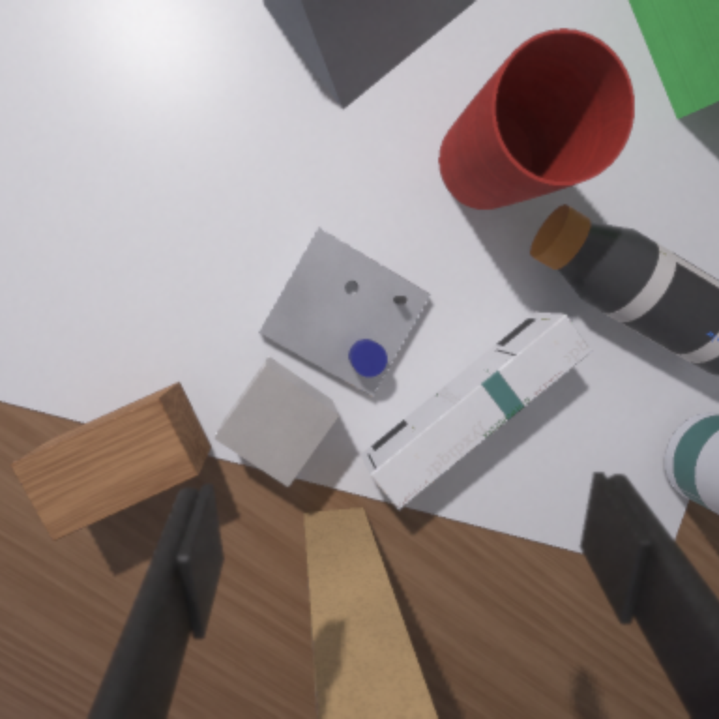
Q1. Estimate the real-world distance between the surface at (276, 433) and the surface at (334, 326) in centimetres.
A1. 6.4

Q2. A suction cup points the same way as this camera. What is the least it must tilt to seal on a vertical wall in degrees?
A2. 80

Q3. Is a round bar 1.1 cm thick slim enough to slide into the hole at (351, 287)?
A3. No

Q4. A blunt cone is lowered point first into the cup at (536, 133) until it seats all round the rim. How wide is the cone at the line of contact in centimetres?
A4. 5.4

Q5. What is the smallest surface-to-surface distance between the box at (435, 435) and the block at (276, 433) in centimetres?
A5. 3.0

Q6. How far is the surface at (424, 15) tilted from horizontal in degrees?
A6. 55

